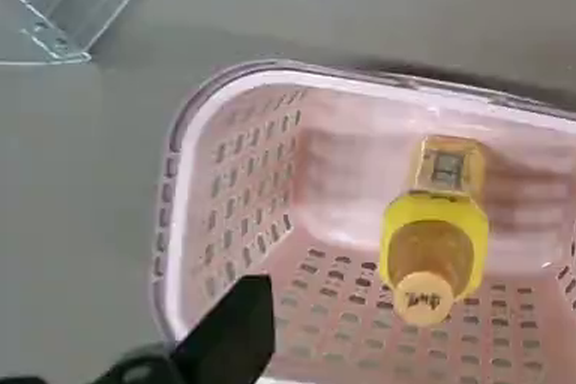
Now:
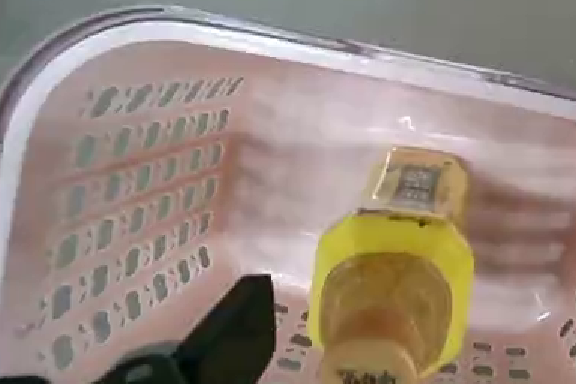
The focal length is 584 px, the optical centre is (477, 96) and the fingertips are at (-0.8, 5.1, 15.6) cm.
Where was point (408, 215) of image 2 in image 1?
[443, 194]
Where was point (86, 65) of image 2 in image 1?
[227, 102]
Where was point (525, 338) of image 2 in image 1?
[532, 280]
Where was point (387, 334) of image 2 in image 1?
[434, 271]
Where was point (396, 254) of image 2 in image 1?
[437, 221]
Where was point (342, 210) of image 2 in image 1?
[395, 189]
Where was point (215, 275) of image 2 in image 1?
[294, 235]
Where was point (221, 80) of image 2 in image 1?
[296, 91]
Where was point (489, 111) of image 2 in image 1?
[497, 118]
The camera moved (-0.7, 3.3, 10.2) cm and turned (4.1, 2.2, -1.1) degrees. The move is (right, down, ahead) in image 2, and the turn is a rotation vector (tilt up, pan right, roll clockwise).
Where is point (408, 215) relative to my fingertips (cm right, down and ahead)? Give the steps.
In image 1: (443, 194)
Lens distortion: small
With the camera's turn undone = (443, 194) rotated by (-4.1, -2.2, 1.1) degrees = (417, 237)
Parallax in y = 237 - 215 = 22 px
Pixels from centre = 237 - 96 = 141 px
Depth = (focal length × move down - pixels from centre × move ahead) / parallax = (584 × 3.3 - 141 × 10.2) / 22 = (1927.2 - 1438.2) / 22 = 489 / 22 = 22.2 cm
Right of the camera = (x - centre x) × depth / focal length = (408 - 477) × 22.2 / 584 = -2.6 cm
Down from the camera = (y - centre y) × depth / focal length = (215 - 96) × 22.2 / 584 = 4.5 cm
Offset = (right, down, depth) - fingertips = (-2.6, 4.5, 22.2) - (-0.8, 5.1, 15.6) = (-1.8, -0.6, 6.6) cm
Would the fingertips close on that exact spot? no
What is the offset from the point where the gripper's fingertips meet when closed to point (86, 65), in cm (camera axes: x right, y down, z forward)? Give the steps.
In image 1: (227, 102)
Lens distortion: small
With the camera's turn undone = (227, 102) rotated by (-4.1, -2.2, 1.1) degrees = (199, 139)
Parallax in x = 199 - 86 = 113 px
Pixels from centre = 199 - 477 = -278 px
Depth = (focal length × move right - pixels from centre × move ahead) / parallax = (584 × (-0.7) - (-278) × 10.2) / 113 = (-408.8 - (-2835.6)) / 113 = 2426.8 / 113 = 21.5 cm
Right of the camera ≈ -14.6 cm
Down from the camera ≈ -1.2 cm
Offset = (right, down, depth) - fingertips = (-14.6, -1.2, 21.5) - (-0.8, 5.1, 15.6) = (-13.8, -6.3, 5.9) cm
Would the fingertips close on that exact spot? no
